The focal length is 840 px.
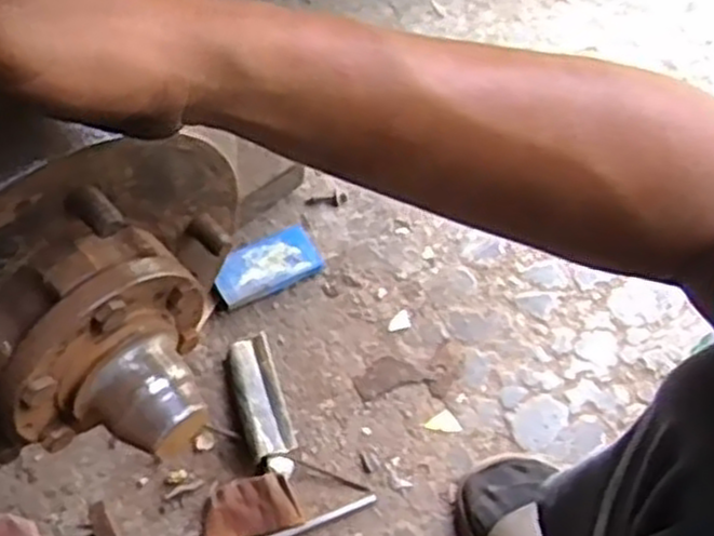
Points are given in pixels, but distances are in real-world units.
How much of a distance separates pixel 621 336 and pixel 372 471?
27.3 centimetres

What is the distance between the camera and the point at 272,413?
81.3cm

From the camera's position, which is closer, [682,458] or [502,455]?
[682,458]

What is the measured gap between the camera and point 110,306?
0.374 meters

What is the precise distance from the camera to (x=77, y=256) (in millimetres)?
383

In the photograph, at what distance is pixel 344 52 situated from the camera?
0.292 metres

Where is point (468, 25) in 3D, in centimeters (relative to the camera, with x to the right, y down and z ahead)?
(13.2, -28.8, 100.9)

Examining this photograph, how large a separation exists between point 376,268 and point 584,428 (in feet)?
0.853

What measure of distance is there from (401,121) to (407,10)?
2.469 feet

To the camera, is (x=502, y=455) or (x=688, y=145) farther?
(x=502, y=455)

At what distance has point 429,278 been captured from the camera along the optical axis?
881 millimetres

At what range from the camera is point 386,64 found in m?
0.296

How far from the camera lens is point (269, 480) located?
2.531 ft

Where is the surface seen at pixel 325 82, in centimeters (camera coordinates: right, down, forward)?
(-1.1, -6.5, 29.4)

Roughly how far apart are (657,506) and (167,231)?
268 millimetres

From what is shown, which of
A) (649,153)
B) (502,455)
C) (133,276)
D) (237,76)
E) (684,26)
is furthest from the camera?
(684,26)

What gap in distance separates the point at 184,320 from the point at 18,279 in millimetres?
91

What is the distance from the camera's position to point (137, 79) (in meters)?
0.266

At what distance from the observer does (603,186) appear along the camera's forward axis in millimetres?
327

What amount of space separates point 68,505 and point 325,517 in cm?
24.2

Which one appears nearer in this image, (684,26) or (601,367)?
(601,367)

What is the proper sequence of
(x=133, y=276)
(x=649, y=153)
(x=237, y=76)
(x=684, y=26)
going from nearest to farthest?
(x=237, y=76) < (x=649, y=153) < (x=133, y=276) < (x=684, y=26)

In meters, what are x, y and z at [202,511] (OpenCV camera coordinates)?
(-0.144, 0.227, 0.782)
